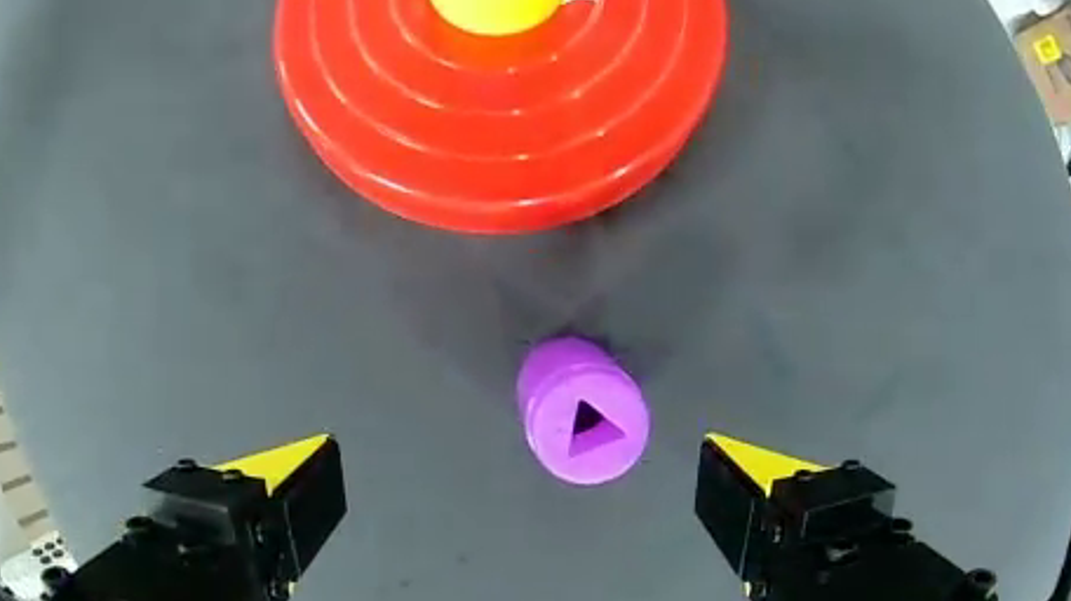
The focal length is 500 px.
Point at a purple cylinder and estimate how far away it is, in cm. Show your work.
Pixel: (583, 409)
Edge pixels: (537, 452), (621, 368)
Span in pixels = sqrt((621 - 537)^2 + (452 - 368)^2) = 119 px
Real span ≈ 2.9 cm
Distance from the camera = focal length * real span / span in pixels = 500 * 2.9 / 119 = 12.2 cm
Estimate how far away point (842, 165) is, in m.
0.17
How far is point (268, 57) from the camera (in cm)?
16.7
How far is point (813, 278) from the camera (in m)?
0.17
